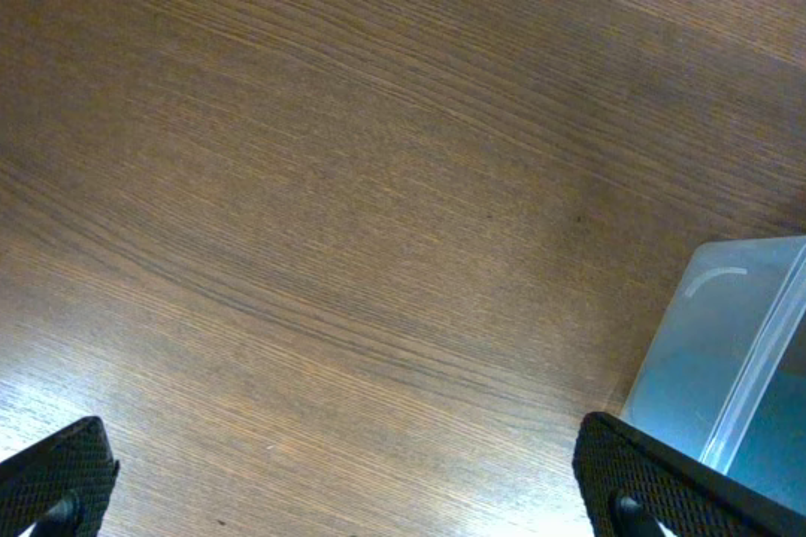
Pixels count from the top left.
Q: lateral offset of the container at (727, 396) from the end effector's fingertips. Measure in cm. Round it. Answer: 17 to the right
How far is the container in front of your fingers, counting only the direction they point? Measure in cm. Round it. Digits only. Answer: 9
